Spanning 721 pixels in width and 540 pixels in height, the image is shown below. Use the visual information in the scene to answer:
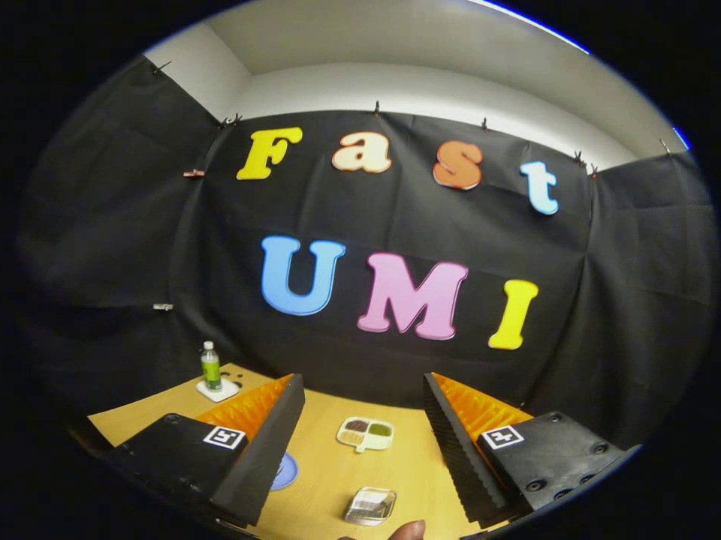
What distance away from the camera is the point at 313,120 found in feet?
3.054

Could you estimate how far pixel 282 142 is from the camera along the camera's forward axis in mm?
942

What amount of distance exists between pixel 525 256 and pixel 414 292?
451mm

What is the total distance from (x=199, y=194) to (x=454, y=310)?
1.310 metres

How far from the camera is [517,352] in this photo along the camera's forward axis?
0.748m

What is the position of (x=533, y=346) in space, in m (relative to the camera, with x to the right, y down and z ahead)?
(0.670, 0.336, 0.738)

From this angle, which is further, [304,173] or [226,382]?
[304,173]

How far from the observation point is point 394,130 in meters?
0.861

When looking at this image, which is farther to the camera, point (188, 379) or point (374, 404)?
point (188, 379)

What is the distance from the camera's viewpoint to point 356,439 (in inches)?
20.41

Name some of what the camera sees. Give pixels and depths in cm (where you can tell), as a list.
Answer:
- wooden table (326, 480)
- small divided dish (364, 434): 54.5 cm
- clear lidded box (370, 506)

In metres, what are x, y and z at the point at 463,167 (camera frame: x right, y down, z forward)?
(0.388, -0.455, 0.807)

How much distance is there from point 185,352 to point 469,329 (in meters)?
1.270

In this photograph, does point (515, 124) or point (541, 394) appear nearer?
point (541, 394)

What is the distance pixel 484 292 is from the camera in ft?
2.558

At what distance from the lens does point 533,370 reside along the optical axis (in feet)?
2.400

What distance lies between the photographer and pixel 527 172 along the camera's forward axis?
758 millimetres

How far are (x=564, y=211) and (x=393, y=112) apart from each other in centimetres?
88.4
